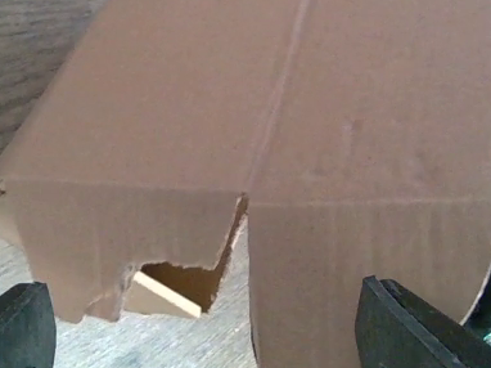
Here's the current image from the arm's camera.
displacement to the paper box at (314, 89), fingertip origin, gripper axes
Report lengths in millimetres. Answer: Right by 25 millimetres, up by 30 millimetres, forward by 40 millimetres
